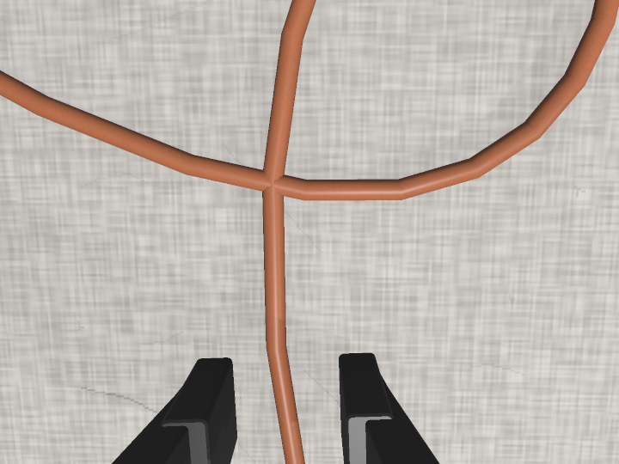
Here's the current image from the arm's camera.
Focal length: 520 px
Q1. what's the real distance the point at 189,336 to the point at 340,133
A1. 2.7 inches

Q2. Find the distance between the point at 340,133 and the camera.
A2. 5.2 inches

Q3. Find the depth of the point at 579,393.
A3. 5.6 inches

Q4. Tell me the distance between the camera and the point at 11,85.
A4. 5.1 inches

Q5. Using depth, how far is the point at 156,28 from the point at 11,85?
A5. 1.5 inches

Q6. Can you tell how far the point at 189,336 is from the camera?
A6. 5.6 inches

Q7. Is the gap between the camera and the point at 469,19 smaller than 3.4 inches?
A7. no

